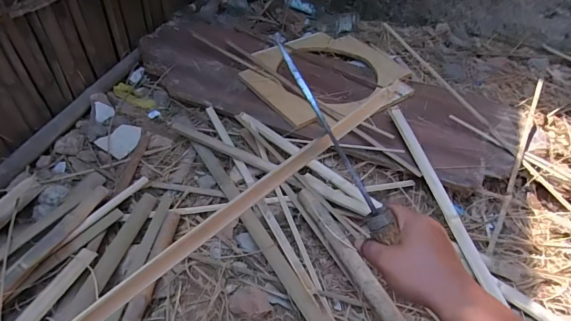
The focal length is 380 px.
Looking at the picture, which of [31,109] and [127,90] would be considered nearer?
[31,109]

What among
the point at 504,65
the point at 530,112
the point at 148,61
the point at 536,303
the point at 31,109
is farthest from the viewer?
the point at 504,65

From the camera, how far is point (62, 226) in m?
0.781

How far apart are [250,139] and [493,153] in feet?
2.166

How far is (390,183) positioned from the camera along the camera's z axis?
100.3 centimetres

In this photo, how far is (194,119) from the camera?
3.647 feet

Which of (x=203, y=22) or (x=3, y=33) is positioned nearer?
(x=3, y=33)

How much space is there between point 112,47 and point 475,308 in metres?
1.229

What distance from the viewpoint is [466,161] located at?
1.016 m

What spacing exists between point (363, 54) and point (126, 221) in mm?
927

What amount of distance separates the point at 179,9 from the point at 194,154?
30.82 inches

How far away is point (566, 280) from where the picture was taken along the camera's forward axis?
2.835 ft

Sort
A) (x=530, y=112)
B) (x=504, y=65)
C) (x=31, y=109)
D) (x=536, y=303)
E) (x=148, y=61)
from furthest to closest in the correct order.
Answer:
(x=504, y=65)
(x=148, y=61)
(x=530, y=112)
(x=31, y=109)
(x=536, y=303)

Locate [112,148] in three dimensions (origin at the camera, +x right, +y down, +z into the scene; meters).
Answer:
(-0.454, -0.032, 1.010)

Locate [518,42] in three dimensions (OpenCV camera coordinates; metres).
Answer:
(0.920, -0.467, 1.521)

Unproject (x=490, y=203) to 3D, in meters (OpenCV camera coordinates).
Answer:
(0.550, 0.115, 1.030)

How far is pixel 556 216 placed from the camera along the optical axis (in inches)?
39.33

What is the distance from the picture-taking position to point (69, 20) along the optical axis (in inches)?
40.02

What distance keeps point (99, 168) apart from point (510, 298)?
3.215ft

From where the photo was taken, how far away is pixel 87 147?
1.007 metres

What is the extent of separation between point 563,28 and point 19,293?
190.3 centimetres

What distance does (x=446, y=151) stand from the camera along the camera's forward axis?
1.021 meters

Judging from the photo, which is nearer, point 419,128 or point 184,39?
point 419,128
